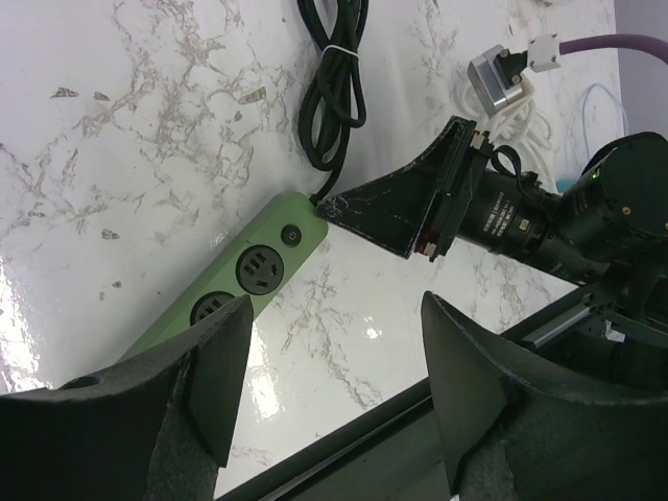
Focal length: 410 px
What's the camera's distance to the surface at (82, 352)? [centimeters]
Roughly 26.5 cm
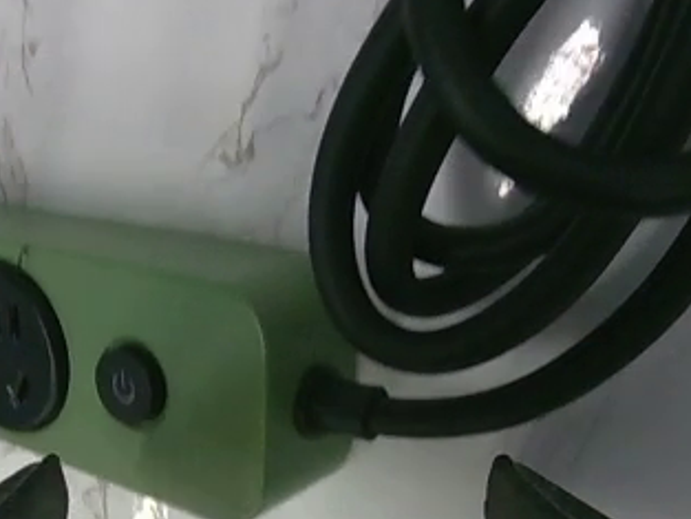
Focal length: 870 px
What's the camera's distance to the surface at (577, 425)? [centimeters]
Roughly 14.4 cm
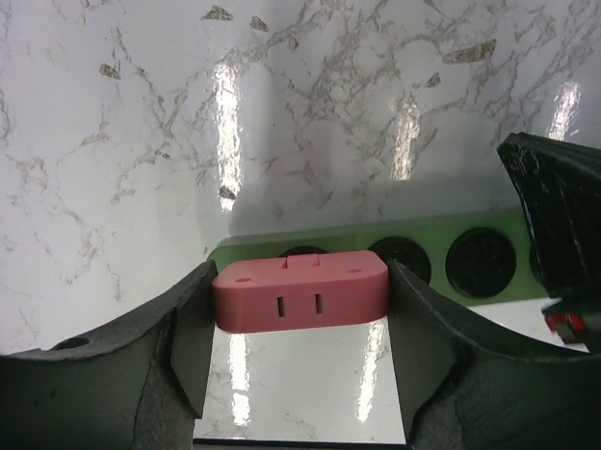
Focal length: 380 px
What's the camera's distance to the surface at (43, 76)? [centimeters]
Roughly 19.3 cm
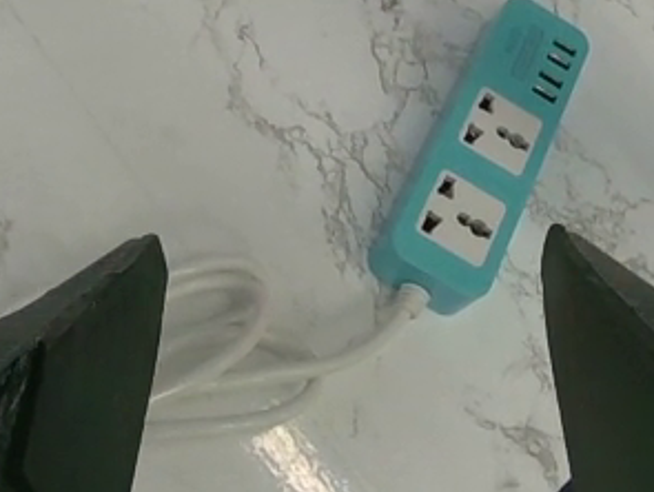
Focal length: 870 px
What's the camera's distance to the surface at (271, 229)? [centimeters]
Roughly 38.3 cm
